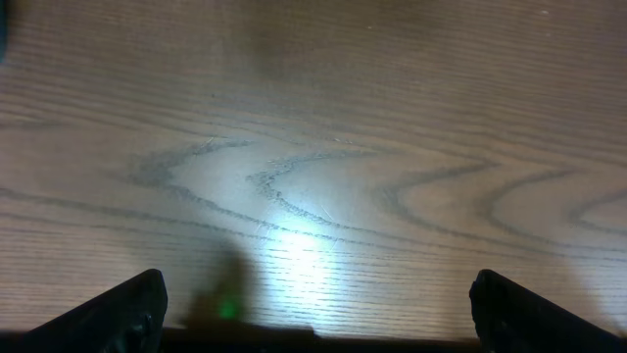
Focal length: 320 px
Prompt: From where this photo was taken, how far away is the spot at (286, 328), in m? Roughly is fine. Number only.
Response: 0.32

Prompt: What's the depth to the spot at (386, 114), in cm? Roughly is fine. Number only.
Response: 27

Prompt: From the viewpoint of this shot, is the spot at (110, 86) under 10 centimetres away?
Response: No.

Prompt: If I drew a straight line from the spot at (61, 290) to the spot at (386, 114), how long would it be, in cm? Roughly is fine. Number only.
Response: 33

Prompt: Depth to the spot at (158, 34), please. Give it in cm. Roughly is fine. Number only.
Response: 23

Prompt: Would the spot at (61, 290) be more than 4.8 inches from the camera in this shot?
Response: Yes.

